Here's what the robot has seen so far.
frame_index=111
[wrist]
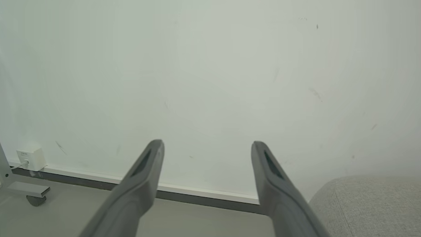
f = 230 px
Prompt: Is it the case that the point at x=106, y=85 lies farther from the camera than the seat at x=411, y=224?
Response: yes

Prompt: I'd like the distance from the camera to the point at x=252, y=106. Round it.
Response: 63 centimetres

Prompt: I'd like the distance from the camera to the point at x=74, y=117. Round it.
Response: 79 centimetres

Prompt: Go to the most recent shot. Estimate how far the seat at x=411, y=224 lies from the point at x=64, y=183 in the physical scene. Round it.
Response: 112 centimetres

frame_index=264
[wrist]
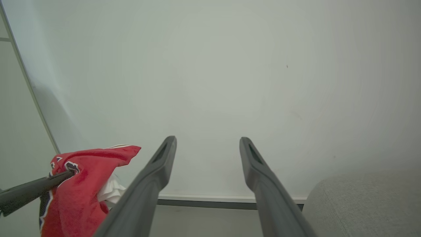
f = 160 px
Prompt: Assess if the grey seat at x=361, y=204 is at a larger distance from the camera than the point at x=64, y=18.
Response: no

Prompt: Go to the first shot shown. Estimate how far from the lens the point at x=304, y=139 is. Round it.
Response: 63 centimetres

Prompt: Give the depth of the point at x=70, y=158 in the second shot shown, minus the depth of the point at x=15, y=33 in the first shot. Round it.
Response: -49 centimetres

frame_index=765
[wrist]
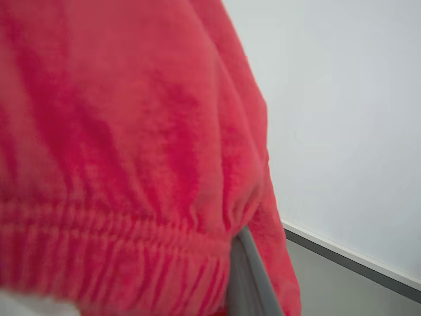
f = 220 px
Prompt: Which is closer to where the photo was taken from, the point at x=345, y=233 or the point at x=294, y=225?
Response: the point at x=345, y=233

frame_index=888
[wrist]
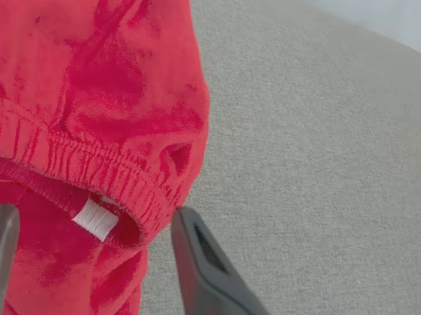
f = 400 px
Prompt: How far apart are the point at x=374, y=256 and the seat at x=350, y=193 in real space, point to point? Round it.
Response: 4 centimetres

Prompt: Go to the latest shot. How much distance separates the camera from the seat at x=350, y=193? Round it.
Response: 29 centimetres

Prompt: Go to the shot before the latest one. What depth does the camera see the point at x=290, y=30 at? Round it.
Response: 51 centimetres

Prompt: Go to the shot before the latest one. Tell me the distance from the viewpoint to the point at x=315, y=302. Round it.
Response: 51 centimetres

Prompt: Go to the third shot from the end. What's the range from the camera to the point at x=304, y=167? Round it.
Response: 61 centimetres

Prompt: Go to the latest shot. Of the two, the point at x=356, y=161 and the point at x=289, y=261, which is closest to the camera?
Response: the point at x=289, y=261

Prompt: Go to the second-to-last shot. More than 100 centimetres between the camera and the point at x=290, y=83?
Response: no

